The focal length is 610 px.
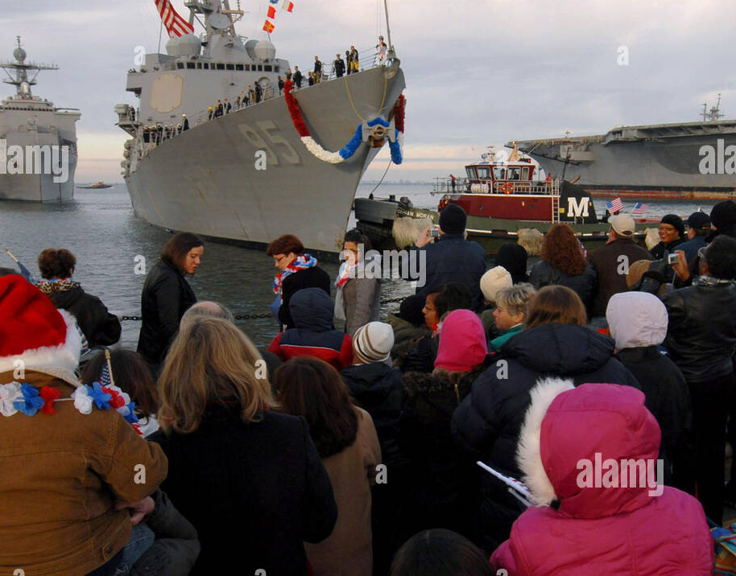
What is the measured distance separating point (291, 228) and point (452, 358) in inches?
795

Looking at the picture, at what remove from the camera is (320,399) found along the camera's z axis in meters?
2.38

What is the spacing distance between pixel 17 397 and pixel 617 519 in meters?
1.60

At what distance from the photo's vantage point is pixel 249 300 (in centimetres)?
1768

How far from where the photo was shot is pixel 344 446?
2450 mm

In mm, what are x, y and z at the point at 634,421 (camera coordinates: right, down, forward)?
(701, 351, 1574)

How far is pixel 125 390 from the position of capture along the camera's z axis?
2.52 m

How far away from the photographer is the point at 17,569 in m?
1.54

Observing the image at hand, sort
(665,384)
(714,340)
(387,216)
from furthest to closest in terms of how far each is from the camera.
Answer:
(387,216) → (714,340) → (665,384)

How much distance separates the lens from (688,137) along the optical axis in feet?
166

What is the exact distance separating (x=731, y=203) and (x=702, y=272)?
4.08 ft

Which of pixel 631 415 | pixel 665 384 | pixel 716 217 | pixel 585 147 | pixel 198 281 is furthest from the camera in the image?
pixel 585 147

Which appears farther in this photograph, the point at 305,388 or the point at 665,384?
the point at 665,384

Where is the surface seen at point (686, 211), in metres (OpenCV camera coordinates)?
(26.68, -6.44, 50.42)

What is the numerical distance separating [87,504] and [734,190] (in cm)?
6092

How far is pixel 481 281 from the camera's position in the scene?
14.5 feet

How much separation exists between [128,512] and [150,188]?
32626 millimetres

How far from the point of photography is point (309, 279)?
493 centimetres

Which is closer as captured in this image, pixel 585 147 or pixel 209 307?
pixel 209 307

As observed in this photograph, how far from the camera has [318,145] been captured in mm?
19777

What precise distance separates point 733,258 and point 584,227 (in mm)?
19546

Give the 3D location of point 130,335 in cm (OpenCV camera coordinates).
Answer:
(-526, 105, 1359)

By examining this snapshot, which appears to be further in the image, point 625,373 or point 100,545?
point 625,373
